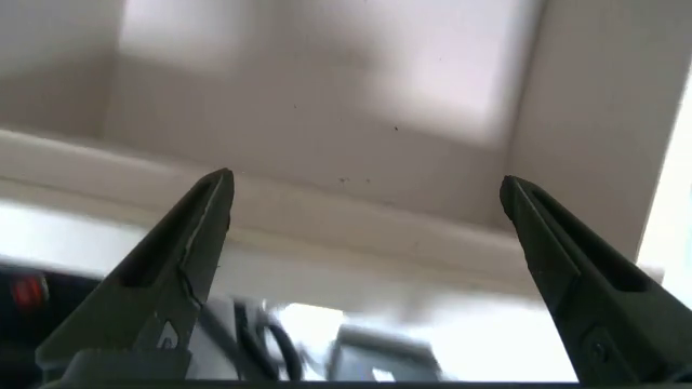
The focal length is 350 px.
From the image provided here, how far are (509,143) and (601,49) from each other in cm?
8.8

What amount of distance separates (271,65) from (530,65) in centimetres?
19.8

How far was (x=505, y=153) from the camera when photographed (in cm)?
28.1

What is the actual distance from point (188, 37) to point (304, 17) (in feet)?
0.275

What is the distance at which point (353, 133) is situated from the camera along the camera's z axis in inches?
10.65

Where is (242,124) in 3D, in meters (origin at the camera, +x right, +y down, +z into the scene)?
(-0.076, -0.051, 0.262)

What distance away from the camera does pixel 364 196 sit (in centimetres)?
27.7

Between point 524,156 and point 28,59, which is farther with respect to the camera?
point 524,156

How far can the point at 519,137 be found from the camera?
0.891 ft

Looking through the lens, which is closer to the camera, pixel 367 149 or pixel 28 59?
pixel 28 59

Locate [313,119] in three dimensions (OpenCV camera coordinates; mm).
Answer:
(-24, -56, 266)

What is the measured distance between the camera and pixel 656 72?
0.173 meters

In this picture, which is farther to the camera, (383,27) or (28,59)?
(383,27)

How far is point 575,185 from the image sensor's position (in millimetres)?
203

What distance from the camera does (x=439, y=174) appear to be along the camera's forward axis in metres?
0.280

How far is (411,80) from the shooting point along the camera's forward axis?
27.0cm

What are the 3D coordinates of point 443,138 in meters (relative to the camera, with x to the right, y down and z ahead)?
(0.078, -0.043, 0.277)

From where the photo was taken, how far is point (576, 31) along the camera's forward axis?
232mm

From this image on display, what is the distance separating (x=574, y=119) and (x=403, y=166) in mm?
116

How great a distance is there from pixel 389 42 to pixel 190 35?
0.144 m

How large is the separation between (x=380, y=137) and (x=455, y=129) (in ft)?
0.199
